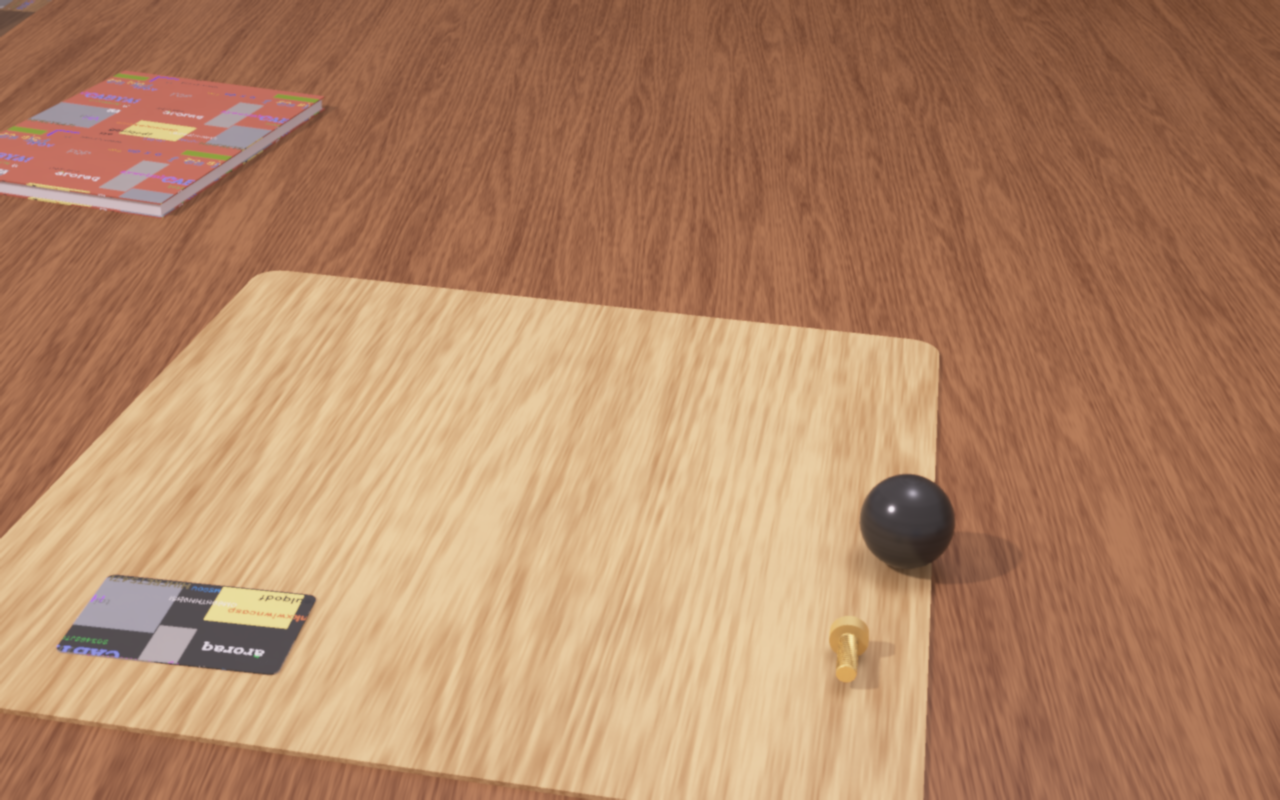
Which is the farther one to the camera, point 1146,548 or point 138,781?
point 1146,548

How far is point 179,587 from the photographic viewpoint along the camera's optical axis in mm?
692

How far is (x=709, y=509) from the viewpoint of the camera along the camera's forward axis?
0.767 metres

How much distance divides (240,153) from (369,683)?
590 mm

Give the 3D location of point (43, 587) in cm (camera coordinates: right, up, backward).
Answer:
(-23.7, -7.4, -69.0)

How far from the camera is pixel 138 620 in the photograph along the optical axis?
2.201 ft

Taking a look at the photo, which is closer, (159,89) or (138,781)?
(138,781)

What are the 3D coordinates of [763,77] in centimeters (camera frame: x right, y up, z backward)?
(9.8, 25.6, -138.0)

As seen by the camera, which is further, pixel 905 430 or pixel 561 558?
pixel 905 430

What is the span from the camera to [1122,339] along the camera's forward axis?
37.66 inches

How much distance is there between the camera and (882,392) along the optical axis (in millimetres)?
879

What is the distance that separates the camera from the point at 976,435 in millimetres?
847

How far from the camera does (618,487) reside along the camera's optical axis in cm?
78.1

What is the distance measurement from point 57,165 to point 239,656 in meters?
0.554

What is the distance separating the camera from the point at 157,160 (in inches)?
43.94

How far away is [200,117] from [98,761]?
68.8 cm

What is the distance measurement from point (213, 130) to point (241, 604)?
572 mm
